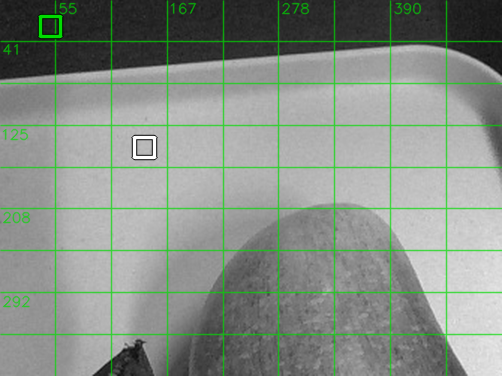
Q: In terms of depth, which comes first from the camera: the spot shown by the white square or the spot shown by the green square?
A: the spot shown by the white square
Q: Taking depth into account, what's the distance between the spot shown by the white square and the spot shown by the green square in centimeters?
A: about 6.6 cm
